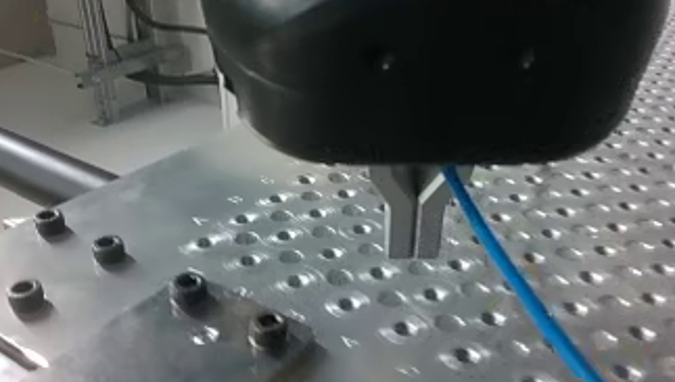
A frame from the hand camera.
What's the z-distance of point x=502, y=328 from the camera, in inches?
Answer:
7.5 inches.
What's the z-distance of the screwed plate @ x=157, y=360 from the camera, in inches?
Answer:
6.7 inches.
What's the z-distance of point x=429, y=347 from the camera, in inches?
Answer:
7.2 inches.
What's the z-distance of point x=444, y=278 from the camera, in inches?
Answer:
8.3 inches.
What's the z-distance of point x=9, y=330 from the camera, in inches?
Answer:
7.3 inches.
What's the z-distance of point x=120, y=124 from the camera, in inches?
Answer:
78.8 inches.
